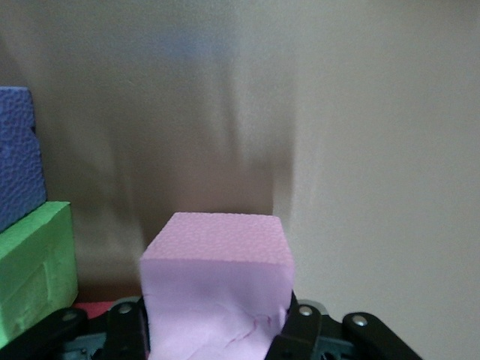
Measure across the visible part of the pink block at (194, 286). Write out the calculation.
Physical size: about 5.8 cm
Edges: (142, 286), (292, 286)
Size in pixels = 292 - 142 = 150 px
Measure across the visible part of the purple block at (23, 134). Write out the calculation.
Physical size: about 5.9 cm
Edges: (23, 88), (23, 216)
Size in pixels = 216 - 88 = 128 px
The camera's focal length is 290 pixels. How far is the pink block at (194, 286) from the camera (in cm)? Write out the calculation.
Distance = focal length * physical size / size in pixels = 290 * 5.8 / 150 = 11.2 cm
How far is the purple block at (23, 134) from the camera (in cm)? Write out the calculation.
Distance = focal length * physical size / size in pixels = 290 * 5.9 / 128 = 13.4 cm
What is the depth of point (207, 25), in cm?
13.8
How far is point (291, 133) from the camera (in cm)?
15.9
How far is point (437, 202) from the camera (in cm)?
18.6
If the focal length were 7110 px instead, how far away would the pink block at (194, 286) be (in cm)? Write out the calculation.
Distance = focal length * physical size / size in pixels = 7110 * 5.8 / 150 = 274.9 cm
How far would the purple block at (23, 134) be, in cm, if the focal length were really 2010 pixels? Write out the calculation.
Distance = focal length * physical size / size in pixels = 2010 * 5.9 / 128 = 92.6 cm
